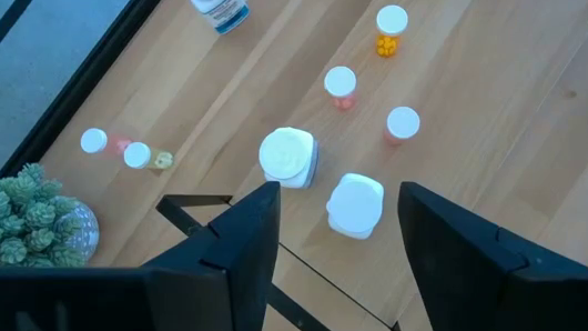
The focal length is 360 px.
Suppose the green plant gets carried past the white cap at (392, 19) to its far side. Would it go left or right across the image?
right
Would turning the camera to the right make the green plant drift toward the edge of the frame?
yes
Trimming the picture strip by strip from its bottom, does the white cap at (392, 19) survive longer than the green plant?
yes
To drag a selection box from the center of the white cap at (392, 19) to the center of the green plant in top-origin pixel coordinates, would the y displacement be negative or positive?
positive
